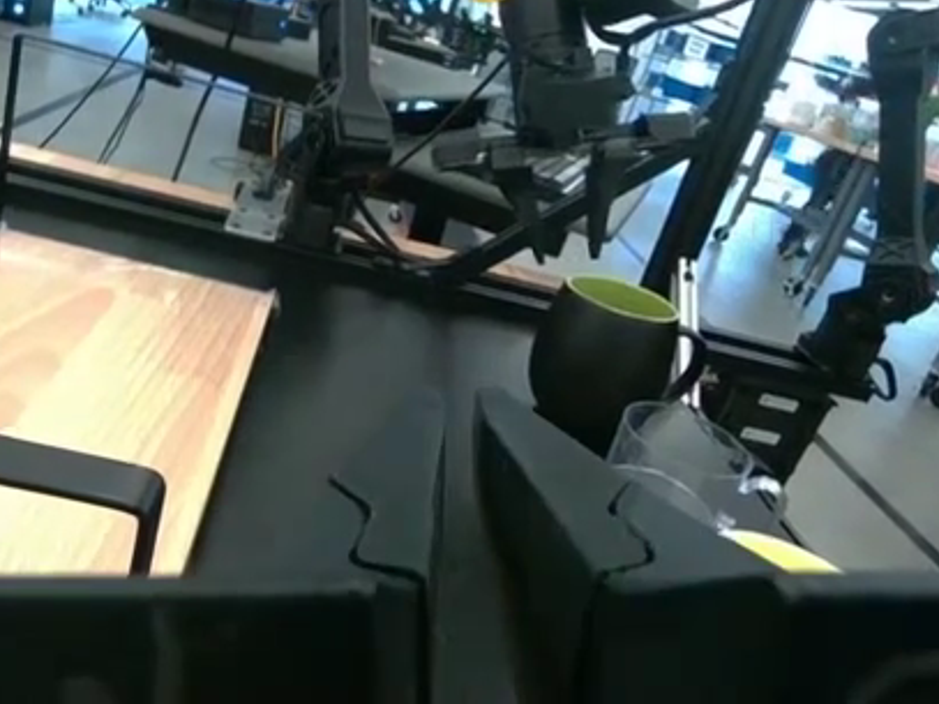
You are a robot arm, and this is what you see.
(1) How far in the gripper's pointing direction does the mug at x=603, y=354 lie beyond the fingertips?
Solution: Approximately 15.3 in
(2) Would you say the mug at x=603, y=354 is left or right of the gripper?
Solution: Right
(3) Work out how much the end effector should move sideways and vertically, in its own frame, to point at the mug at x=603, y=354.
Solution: Right by 5.5 in / down by 6.4 in
